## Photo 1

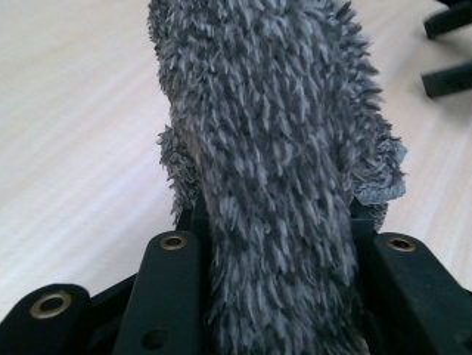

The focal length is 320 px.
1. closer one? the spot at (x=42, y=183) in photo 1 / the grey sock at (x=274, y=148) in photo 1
The grey sock at (x=274, y=148) in photo 1
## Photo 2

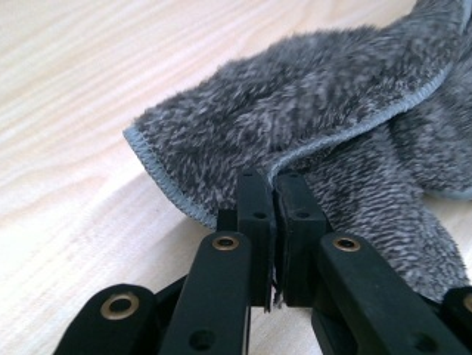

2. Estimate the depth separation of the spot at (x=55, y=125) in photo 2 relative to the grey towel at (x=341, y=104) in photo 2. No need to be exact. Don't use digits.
Three centimetres
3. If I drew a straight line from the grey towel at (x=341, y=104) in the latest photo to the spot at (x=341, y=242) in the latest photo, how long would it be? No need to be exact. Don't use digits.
Nine centimetres
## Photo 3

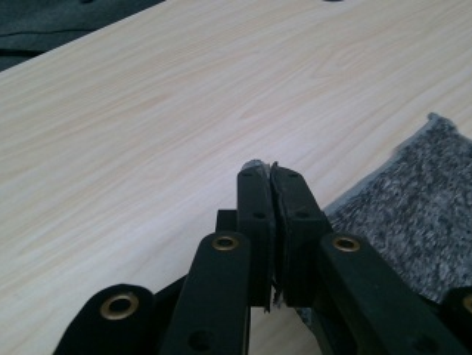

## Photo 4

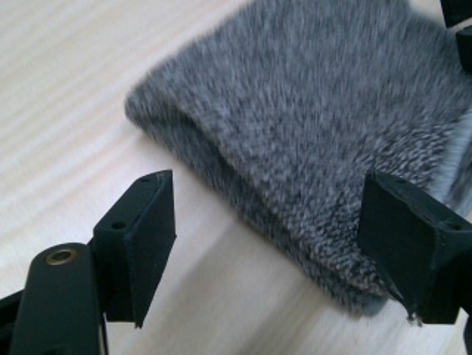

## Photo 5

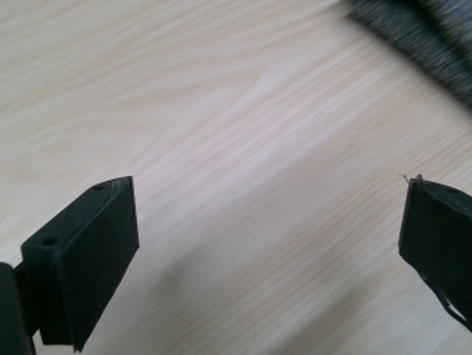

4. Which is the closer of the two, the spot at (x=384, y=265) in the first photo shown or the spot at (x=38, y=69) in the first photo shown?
The spot at (x=384, y=265) in the first photo shown
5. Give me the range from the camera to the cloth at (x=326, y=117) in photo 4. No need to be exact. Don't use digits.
Fourteen centimetres
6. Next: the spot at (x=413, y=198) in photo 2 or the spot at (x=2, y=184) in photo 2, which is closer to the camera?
The spot at (x=413, y=198) in photo 2
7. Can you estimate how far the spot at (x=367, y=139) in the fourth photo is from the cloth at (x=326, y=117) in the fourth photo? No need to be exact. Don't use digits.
Two centimetres
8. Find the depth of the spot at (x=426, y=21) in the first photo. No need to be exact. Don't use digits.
Thirty-two centimetres
